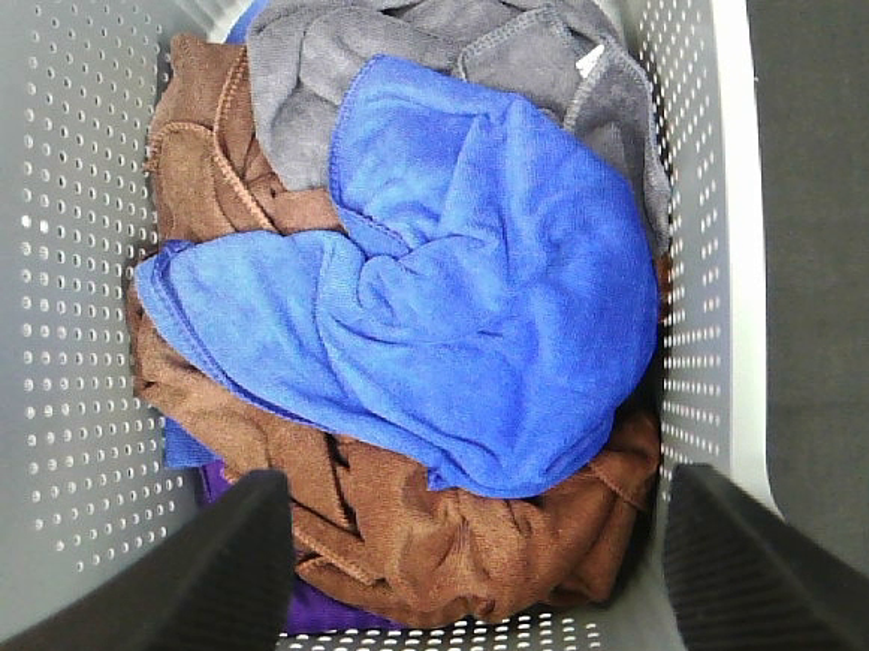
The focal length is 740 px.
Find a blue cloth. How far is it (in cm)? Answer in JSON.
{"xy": [470, 335], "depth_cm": 33.9}
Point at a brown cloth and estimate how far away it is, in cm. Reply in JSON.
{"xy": [413, 554], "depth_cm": 32.7}
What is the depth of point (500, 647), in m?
0.325
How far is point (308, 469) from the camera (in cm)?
34.6
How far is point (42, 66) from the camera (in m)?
0.287
